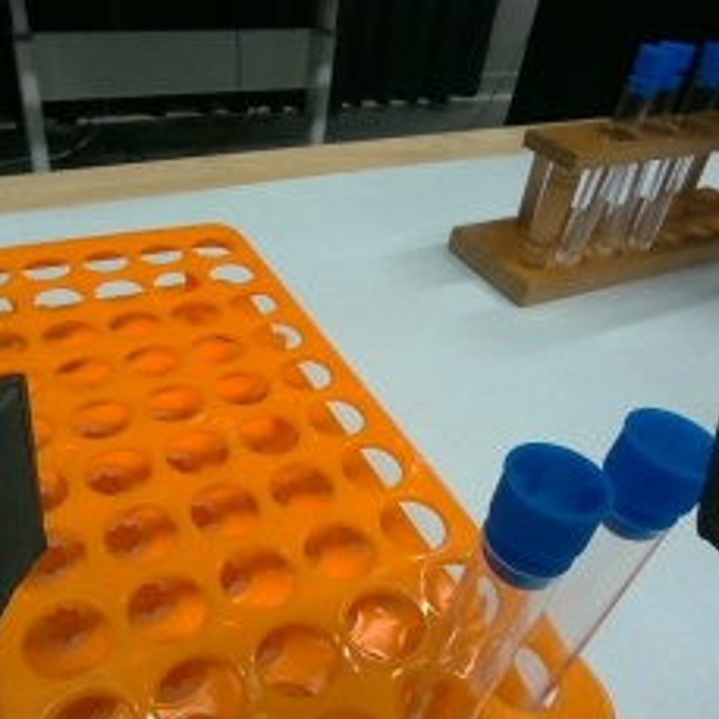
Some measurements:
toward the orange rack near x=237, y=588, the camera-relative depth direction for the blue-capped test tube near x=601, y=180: closer
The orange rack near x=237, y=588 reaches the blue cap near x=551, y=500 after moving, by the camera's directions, 54 mm right, 34 mm up and 66 mm back.
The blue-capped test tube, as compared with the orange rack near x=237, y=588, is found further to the right in the image.
